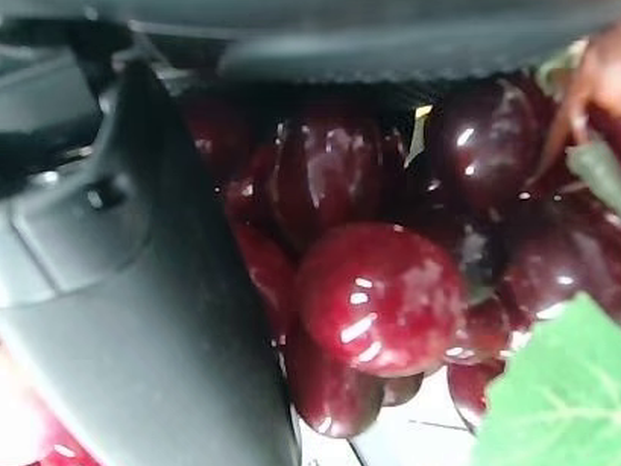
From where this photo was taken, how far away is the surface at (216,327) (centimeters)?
Maybe 6.7cm.
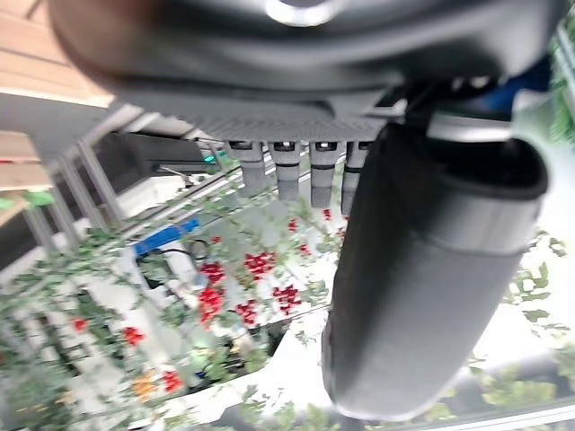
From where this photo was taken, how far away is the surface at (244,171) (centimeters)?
Maybe 14.2cm.
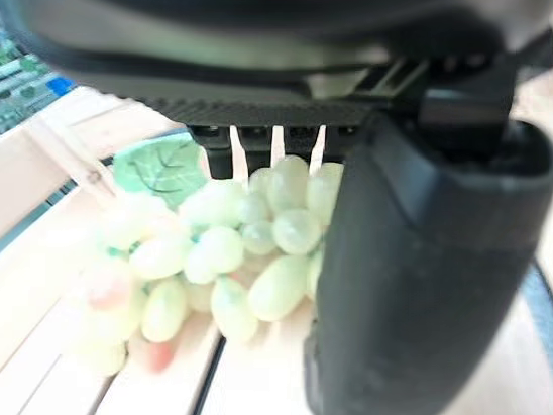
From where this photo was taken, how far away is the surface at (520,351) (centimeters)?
Maybe 12.0cm.
